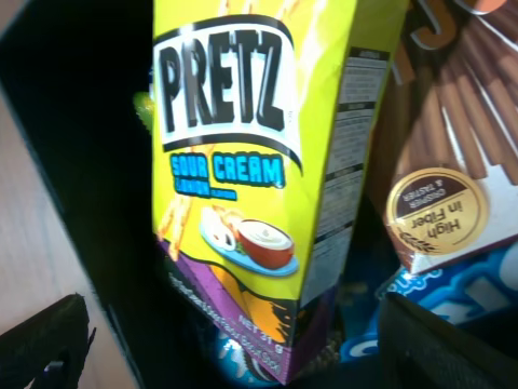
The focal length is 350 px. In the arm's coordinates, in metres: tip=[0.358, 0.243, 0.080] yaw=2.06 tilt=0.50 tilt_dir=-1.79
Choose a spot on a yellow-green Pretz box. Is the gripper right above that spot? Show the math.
Yellow-green Pretz box: at (272, 65)
Where the gripper would land: (248, 298)
Gap right in the image ≈ 0.010 m
Gap up in the image ≈ 0.066 m
Image right, in the arm's axes = (cos(yaw), sin(yaw)) = (cos(2.06), sin(2.06)) = (-0.470, 0.883)
Image up, in the arm's axes = (-sin(yaw), cos(yaw)) = (-0.883, -0.470)
Move = gap right · image right + gap up · image up = 0.010 · (-0.470, 0.883) + 0.066 · (-0.883, -0.470) = (-0.063, -0.022) m
Goal = tip + move = (0.358, 0.243) + (-0.063, -0.022) = (0.295, 0.221) m
Length of the move = √((-0.063)² + (-0.022)²) = 0.067 m
Lined up (within 0.02 m)? 0.067 ≥ 0.02, so no
